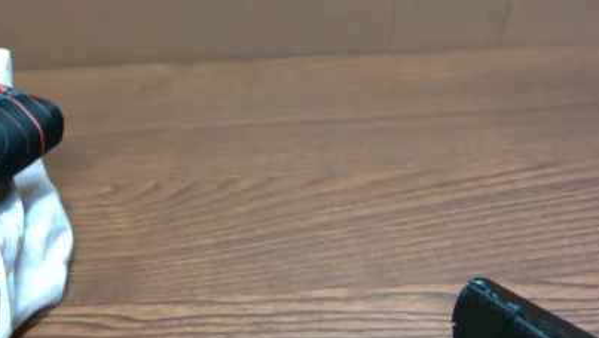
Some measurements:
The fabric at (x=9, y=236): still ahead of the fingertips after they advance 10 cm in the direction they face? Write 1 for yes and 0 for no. 1
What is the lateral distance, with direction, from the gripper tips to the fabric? Left 13.2 cm
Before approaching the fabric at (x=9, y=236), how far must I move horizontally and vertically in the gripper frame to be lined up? Left 13.2 cm; down 11.4 cm
